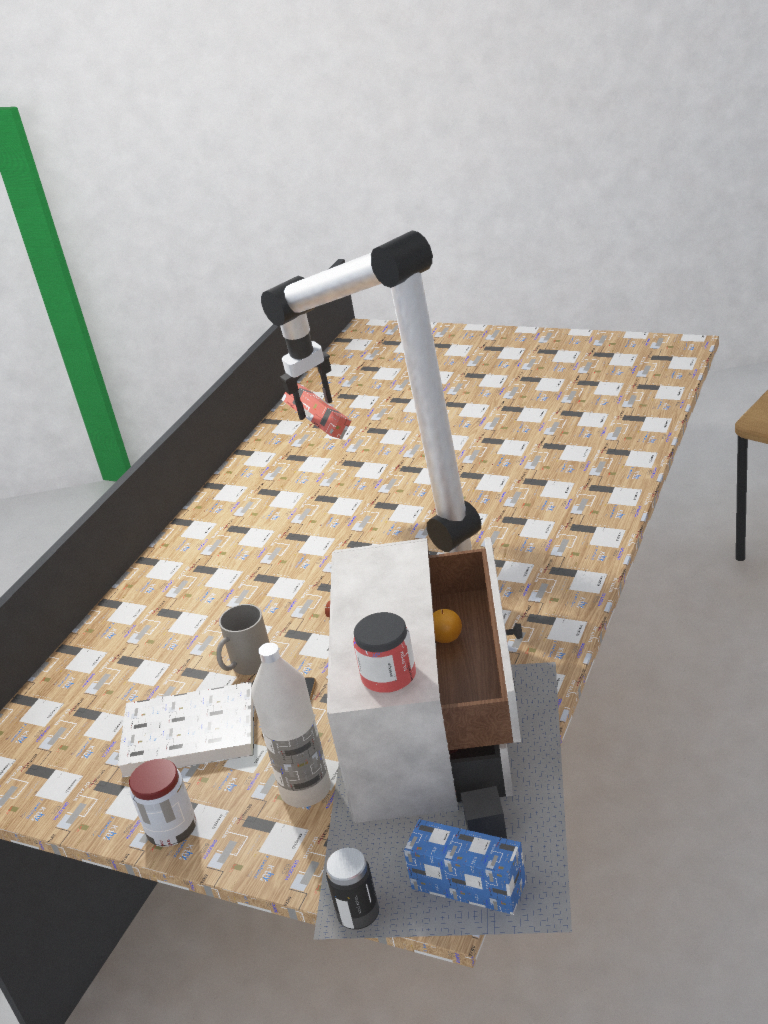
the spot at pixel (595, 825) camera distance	286 centimeters
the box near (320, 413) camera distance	243 centimeters
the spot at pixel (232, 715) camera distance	218 centimeters
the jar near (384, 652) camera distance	181 centimeters
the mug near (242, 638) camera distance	226 centimeters
